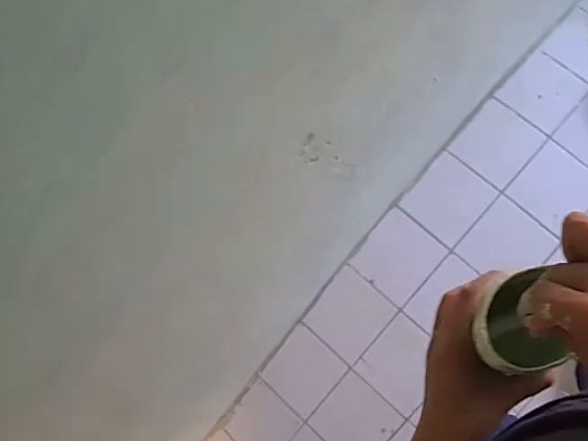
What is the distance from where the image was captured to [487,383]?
40.5 cm

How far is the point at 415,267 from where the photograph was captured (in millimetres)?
1499

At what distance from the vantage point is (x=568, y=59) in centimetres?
144.5

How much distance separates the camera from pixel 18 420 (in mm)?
972

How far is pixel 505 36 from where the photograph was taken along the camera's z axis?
137.3cm

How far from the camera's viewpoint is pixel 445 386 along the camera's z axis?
419mm

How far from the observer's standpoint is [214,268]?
1.450 meters
